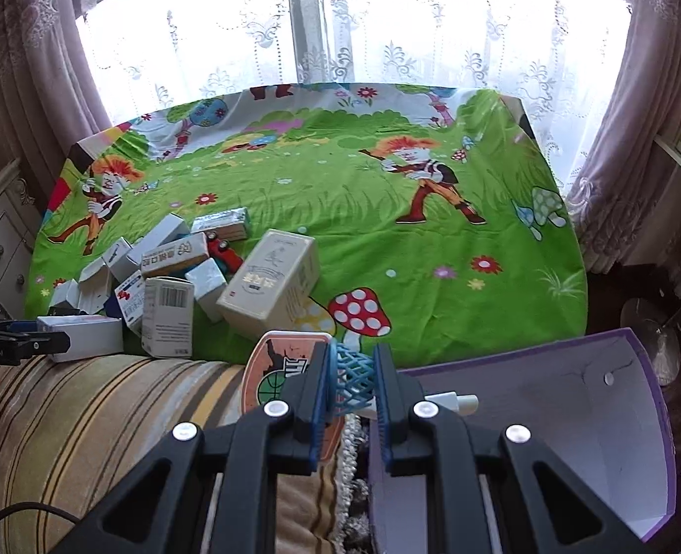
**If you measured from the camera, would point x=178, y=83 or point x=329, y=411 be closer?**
Point x=329, y=411 is nearer the lens.

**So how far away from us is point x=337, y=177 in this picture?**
About 43.7 cm.

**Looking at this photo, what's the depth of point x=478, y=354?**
Depth: 24.3 cm.

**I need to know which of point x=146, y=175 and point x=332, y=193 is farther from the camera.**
That's point x=146, y=175.

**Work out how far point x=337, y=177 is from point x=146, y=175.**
My estimate is 43.0 cm.

